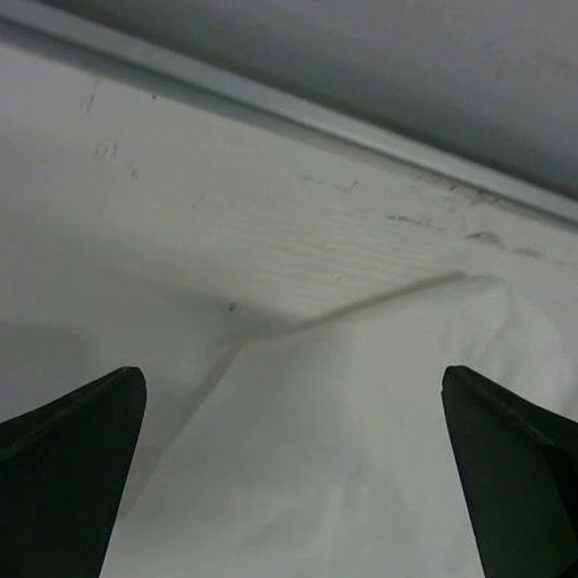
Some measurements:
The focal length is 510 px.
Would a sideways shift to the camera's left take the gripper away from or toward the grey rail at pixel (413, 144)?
Away from.
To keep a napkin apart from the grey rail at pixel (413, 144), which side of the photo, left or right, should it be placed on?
Left.
